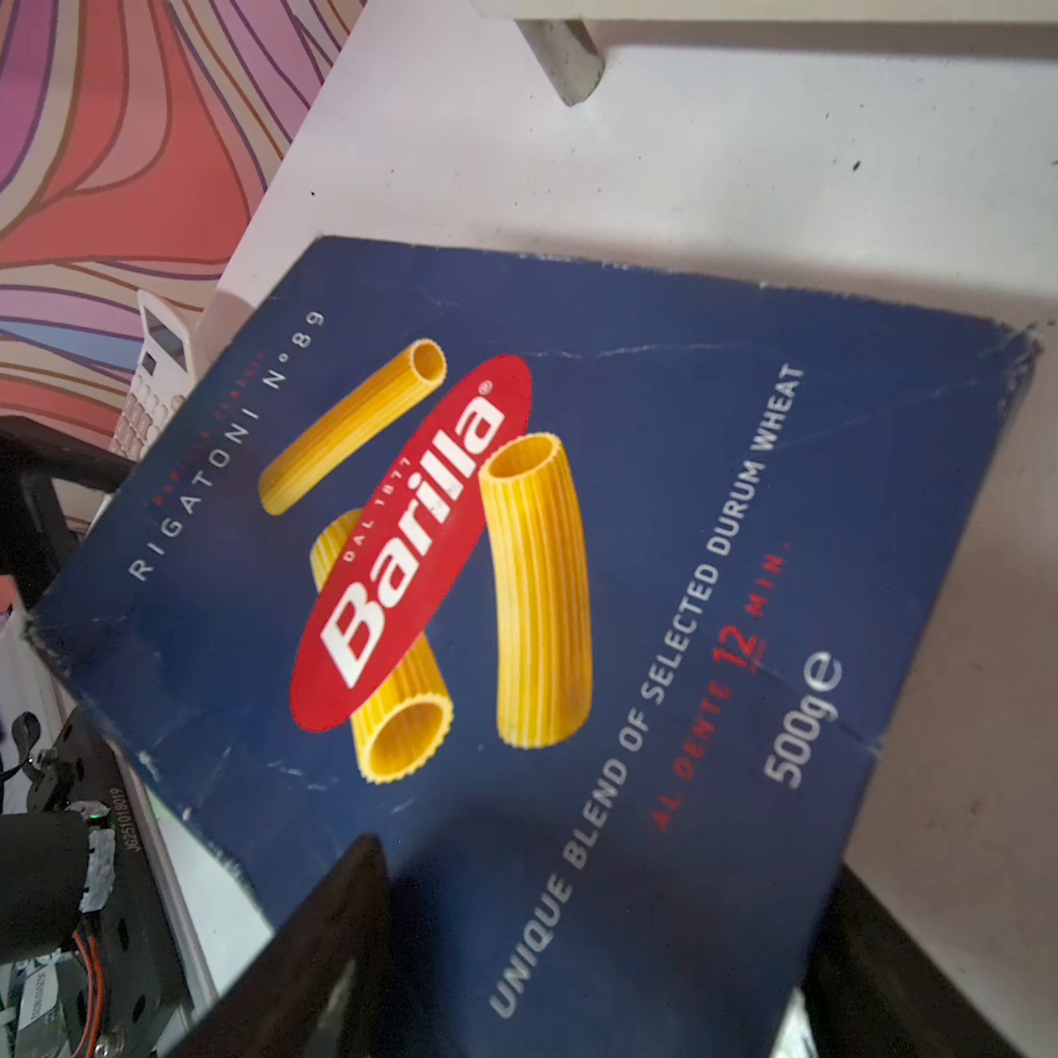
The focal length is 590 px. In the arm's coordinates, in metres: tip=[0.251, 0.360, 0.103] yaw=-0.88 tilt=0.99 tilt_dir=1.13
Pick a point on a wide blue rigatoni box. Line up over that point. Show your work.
Wide blue rigatoni box: pixel (500, 585)
Going straight down, the gripper lands at: (568, 864)
Gap right in the image ≈ -0.013 m
Gap up in the image ≈ 0.044 m
Image right, in the arm's axes = (cos(yaw), sin(yaw)) = (cos(-0.88), sin(-0.88)) = (0.637, -0.771)
Image up, in the arm's axes = (-sin(yaw), cos(yaw)) = (0.771, 0.637)
Move = gap right · image right + gap up · image up = -0.013 · (0.637, -0.771) + 0.044 · (0.771, 0.637) = (0.026, 0.038) m
Target = tip + move = (0.251, 0.360) + (0.026, 0.038) = (0.277, 0.398) m
Length of the move = √(0.026² + 0.038²) = 0.046 m
Lined up before the move (within 0.02 m)? 0.046 ≥ 0.02, so no
